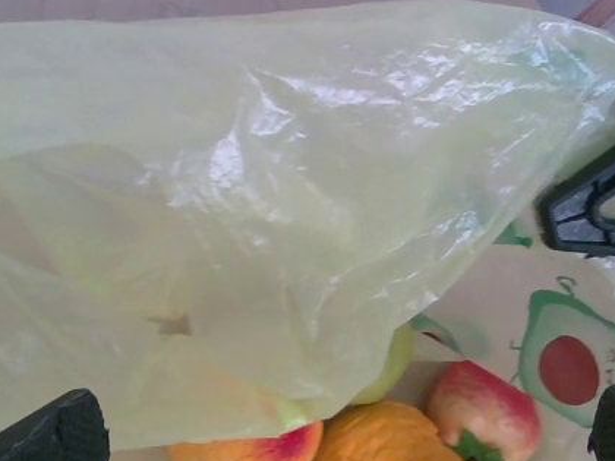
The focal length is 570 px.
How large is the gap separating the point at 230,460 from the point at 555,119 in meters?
0.177

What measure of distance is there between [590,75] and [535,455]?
273mm

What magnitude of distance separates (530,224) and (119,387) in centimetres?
18.7

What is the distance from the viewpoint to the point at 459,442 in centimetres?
28.0

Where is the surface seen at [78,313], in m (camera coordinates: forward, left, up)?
(0.261, 0.102, -0.037)

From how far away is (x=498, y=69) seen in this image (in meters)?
0.146

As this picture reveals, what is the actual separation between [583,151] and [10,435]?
0.144m

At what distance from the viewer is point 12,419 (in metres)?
0.246

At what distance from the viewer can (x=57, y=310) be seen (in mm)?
262

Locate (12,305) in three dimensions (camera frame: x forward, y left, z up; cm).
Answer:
(26.1, 13.1, -3.3)

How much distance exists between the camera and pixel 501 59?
145 mm

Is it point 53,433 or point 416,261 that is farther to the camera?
point 416,261

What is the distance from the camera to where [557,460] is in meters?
0.346

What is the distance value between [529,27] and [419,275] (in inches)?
3.00

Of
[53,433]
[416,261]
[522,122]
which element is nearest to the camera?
[53,433]

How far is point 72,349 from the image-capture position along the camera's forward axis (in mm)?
260

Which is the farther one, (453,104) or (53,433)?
(453,104)

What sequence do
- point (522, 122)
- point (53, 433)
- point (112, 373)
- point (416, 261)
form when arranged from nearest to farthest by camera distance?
point (53, 433) < point (522, 122) < point (416, 261) < point (112, 373)

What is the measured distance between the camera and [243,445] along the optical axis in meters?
0.232

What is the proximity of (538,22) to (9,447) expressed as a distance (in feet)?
0.471

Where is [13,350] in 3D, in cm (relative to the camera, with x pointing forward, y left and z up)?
(25.7, 12.8, -5.2)

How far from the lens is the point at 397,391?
0.314 m
